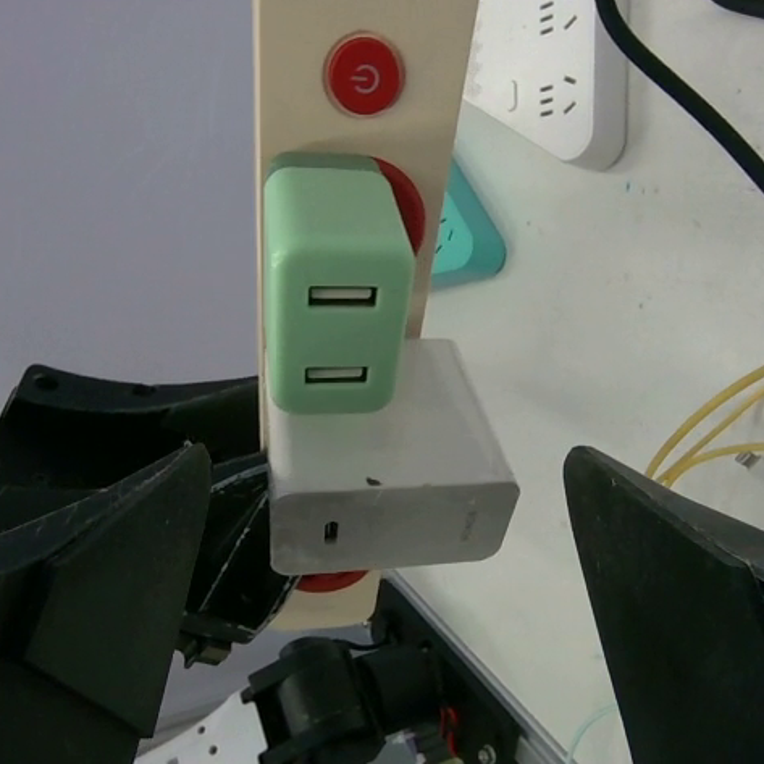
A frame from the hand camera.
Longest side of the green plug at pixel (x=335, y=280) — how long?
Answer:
The estimate for the length of the green plug at pixel (x=335, y=280) is 6 cm.
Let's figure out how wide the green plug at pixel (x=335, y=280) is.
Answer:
The green plug at pixel (x=335, y=280) has a width of 3 cm.
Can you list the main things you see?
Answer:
Power strips, two charger plugs, cables, black gripper parts
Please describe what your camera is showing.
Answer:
A green charger and a white charger are plugged into a beige power strip between black gripper fingers, with more power strips and cables on a white surface to the right.
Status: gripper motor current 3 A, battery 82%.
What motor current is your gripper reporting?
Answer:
My gripper motor current is 3 A.
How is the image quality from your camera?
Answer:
Slightly soft, with fairly even lighting
